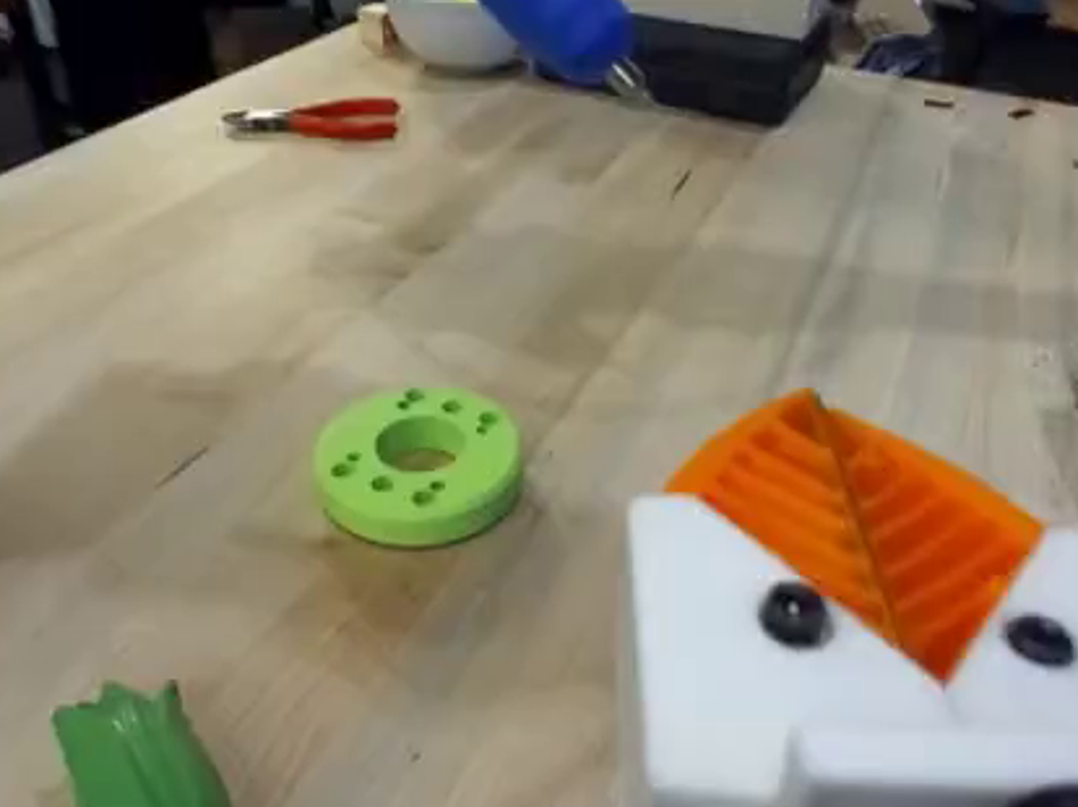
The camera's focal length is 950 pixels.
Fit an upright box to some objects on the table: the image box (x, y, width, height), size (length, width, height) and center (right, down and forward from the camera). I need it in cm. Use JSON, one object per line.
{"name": "green plastic object", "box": [312, 388, 211, 161], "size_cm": [8.4, 8.0, 2.2], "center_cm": [-5.2, 3.0, 41.2]}

